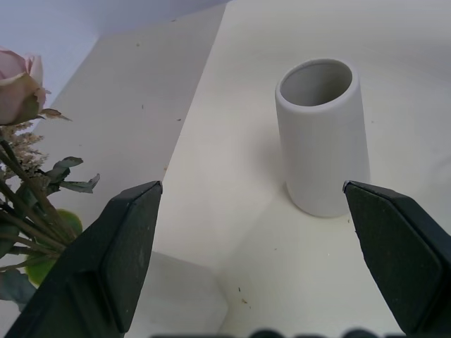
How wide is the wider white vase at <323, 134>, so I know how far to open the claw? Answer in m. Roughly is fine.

0.06 m.

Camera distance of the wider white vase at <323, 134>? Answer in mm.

190 mm.

